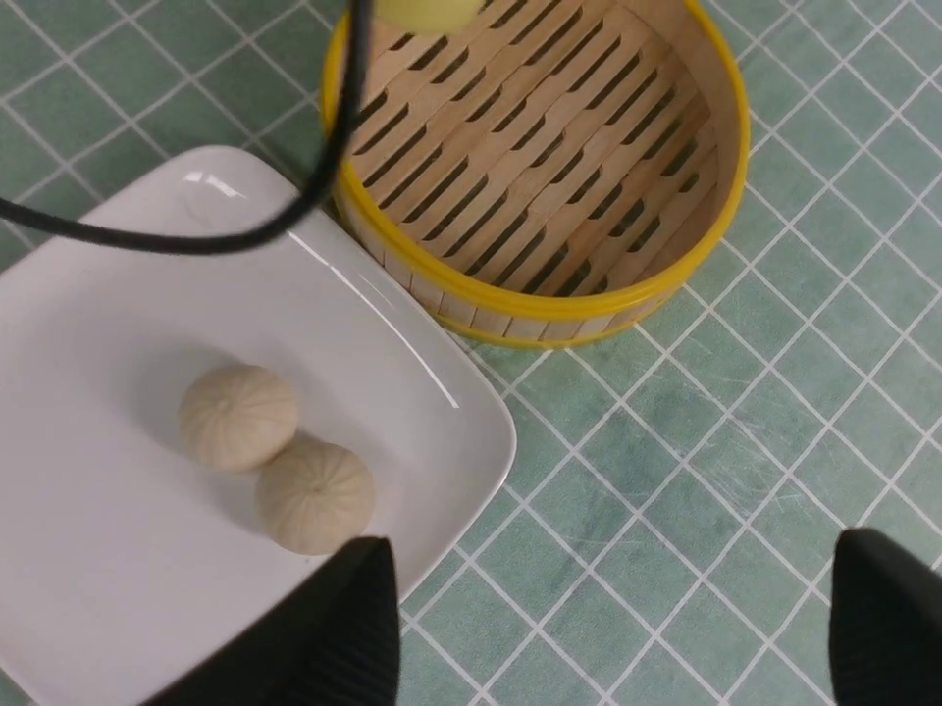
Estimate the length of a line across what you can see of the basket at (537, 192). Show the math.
True span ≈ 20.8 cm
Edge pixels: (340, 173), (745, 173)
Apparent span = 745 − 340 = 405 px
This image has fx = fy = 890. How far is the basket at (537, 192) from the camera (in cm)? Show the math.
Depth = focal length × true span ÷ apparent span = 890 × 20.8 ÷ 405 = 45.7 cm
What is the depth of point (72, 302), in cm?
44.2
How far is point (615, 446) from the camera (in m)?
0.487
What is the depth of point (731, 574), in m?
0.481
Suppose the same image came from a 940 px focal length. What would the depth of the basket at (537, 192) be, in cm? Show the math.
Depth = focal length × true span ÷ apparent span = 940 × 20.8 ÷ 405 = 48.3 cm
